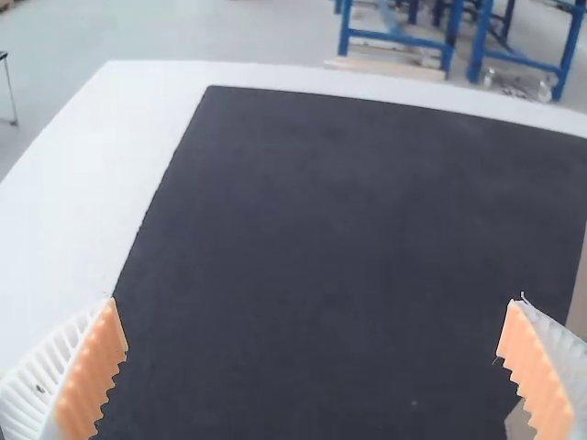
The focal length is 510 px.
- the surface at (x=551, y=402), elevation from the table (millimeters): 280
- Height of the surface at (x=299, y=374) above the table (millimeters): 0
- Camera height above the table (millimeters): 363
